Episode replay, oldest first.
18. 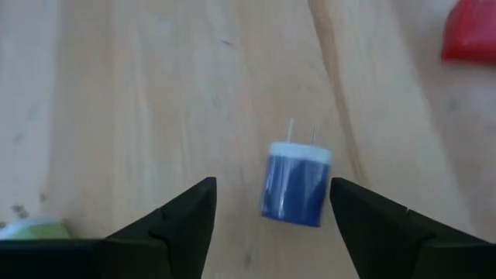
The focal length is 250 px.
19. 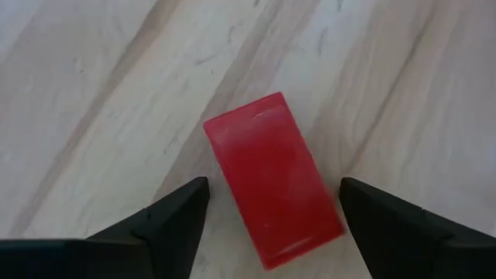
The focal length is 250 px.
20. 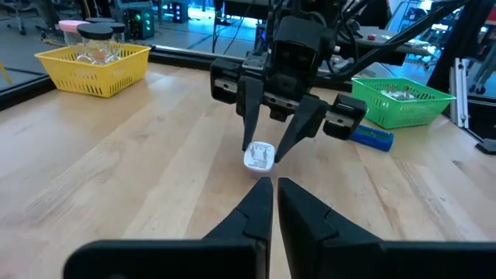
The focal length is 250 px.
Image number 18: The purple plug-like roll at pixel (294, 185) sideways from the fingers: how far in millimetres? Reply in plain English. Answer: Around 9 mm right.
